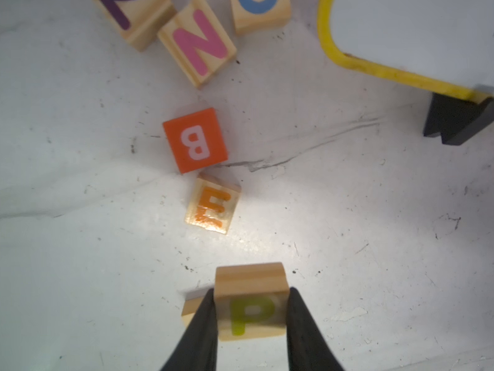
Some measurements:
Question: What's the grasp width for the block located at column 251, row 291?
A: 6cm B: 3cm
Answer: B

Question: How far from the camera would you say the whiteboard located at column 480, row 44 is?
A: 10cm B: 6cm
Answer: A

